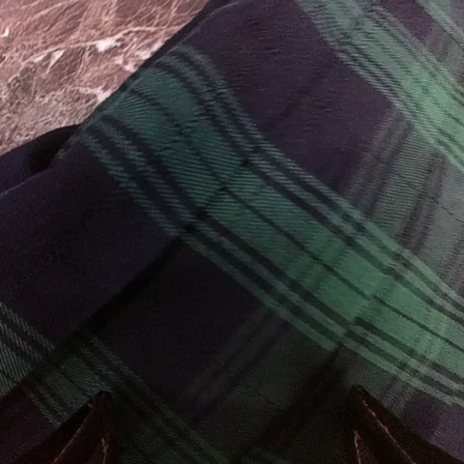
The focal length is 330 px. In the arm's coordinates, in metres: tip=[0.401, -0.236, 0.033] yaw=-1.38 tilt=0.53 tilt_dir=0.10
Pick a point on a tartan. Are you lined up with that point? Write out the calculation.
Tartan: at (292, 217)
Spot straight below the gripper: (229, 399)
Gap right in the image ≈ 0.023 m
Gap up in the image ≈ 0.061 m
Image right, in the arm's axes = (cos(yaw), sin(yaw)) = (cos(-1.38), sin(-1.38)) = (0.190, -0.982)
Image up, in the arm's axes = (-sin(yaw), cos(yaw)) = (0.982, 0.190)
Move = gap right · image right + gap up · image up = 0.023 · (0.190, -0.982) + 0.061 · (0.982, 0.190) = (0.064, -0.011) m
Goal = tip + move = (0.401, -0.236) + (0.064, -0.011) = (0.465, -0.247) m
Distance to move = √(0.064² + (-0.011)²) = 0.065 m
Lined up (within 0.02 m)? 0.065 ≥ 0.02, so no
